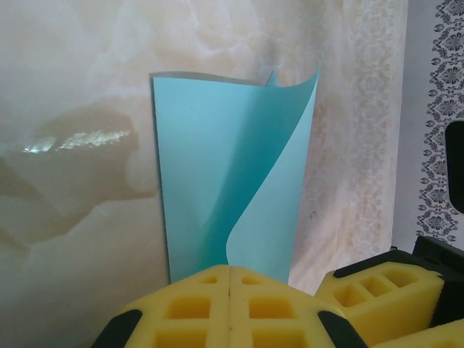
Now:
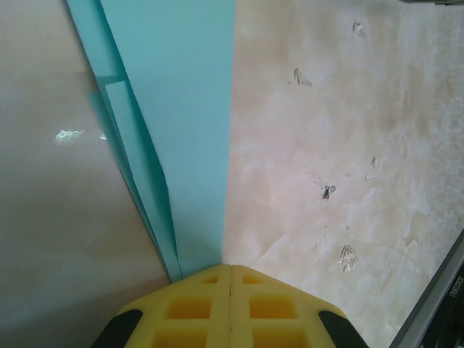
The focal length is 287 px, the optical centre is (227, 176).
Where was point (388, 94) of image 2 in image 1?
[328, 240]
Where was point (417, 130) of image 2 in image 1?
[345, 249]
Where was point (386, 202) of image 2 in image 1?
hidden
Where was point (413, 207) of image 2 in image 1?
hidden
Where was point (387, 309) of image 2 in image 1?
out of view
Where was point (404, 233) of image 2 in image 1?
hidden
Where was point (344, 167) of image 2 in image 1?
hidden
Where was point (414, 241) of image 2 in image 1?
hidden
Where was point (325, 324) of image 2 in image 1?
on the gripper
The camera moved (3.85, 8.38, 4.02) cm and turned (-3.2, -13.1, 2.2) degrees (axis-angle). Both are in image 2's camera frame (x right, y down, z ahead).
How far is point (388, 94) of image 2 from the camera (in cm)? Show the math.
Match in image 1: (328, 240)
Lens distortion: small
With the camera's turn undone = (328, 240) rotated by (3.2, 13.1, -2.2) degrees = (410, 224)
Shift in y = 224 - 94 = 130 px
Pixels from centre = 224 - 176 = 48 px
Depth = (focal length · move down - pixels from centre · move ahead) / shift = (287 · 8.38 - 48 · 4.02) / 130 = (2405.06 - 192.96) / 130 = 2212.1 / 130 = 17.0 cm
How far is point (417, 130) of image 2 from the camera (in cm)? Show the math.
Match in image 1: (345, 249)
Lens distortion: small
With the camera's turn undone = (345, 249) rotated by (3.2, 13.1, -2.2) degrees = (432, 234)
Shift in y = 234 - 130 = 104 px
Pixels from centre = 234 - 176 = 58 px
Depth = (focal length · move down - pixels from centre · move ahead) / shift = (287 · 8.38 - 58 · 4.02) / 104 = (2405.06 - 233.16) / 104 = 2171.9 / 104 = 20.9 cm
